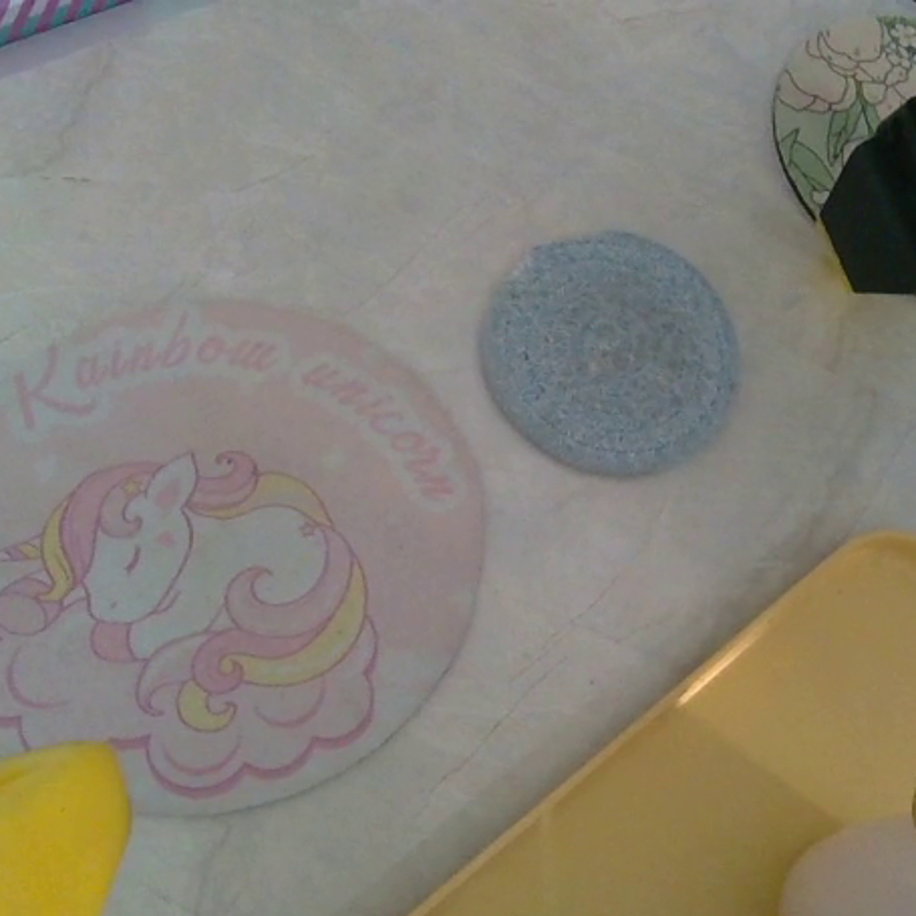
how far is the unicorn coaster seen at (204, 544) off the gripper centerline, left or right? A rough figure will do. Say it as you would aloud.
left eleven centimetres

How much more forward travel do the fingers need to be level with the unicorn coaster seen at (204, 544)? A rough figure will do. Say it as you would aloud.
sixteen centimetres

